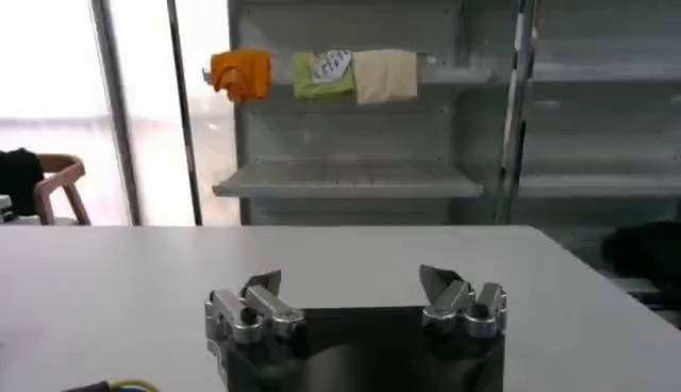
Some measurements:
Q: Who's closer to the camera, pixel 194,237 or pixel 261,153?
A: pixel 194,237
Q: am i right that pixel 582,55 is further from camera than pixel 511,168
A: yep
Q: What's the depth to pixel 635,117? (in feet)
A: 4.7 feet
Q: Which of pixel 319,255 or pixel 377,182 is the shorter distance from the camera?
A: pixel 319,255
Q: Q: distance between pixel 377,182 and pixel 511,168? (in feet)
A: 1.4 feet
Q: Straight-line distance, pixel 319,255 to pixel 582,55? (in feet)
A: 4.9 feet
